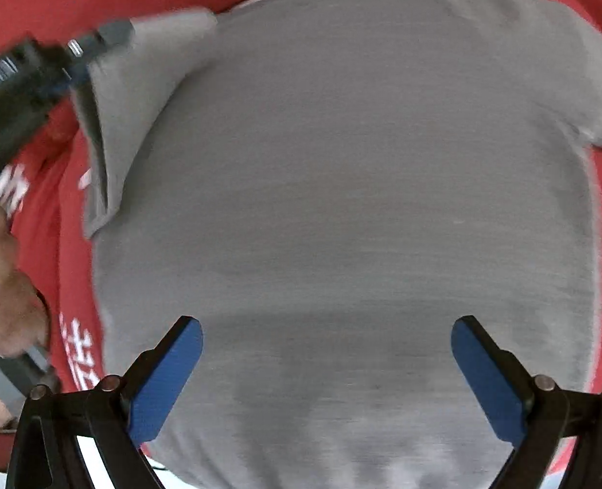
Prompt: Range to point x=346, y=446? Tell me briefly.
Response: 14.9 cm from the camera.

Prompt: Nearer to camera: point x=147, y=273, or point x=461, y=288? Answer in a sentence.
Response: Point x=461, y=288 is closer.

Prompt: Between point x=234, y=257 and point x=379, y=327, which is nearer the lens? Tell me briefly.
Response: Should be point x=379, y=327.

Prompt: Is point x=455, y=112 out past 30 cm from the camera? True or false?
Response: false

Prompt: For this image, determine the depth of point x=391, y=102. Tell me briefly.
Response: Roughly 16.4 cm from the viewpoint.

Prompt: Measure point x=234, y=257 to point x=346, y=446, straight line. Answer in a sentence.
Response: My estimate is 13.7 cm.

